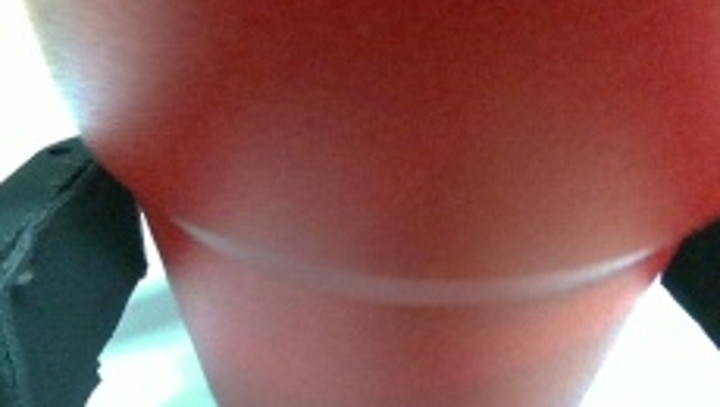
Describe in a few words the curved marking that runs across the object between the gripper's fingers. a pale, shiny curved line
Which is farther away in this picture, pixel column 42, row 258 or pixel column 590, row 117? The farther one is pixel column 42, row 258.
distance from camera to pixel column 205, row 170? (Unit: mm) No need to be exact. Looks like 55 mm.
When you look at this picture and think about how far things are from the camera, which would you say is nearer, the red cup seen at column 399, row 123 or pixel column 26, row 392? It's the red cup seen at column 399, row 123.
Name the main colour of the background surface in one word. White
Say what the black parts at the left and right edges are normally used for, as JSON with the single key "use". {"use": "gripping objects"}
